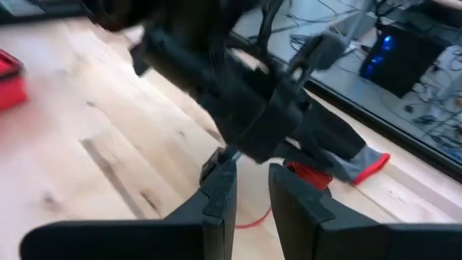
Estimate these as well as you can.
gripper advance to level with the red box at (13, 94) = 7.1 in
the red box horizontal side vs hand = left
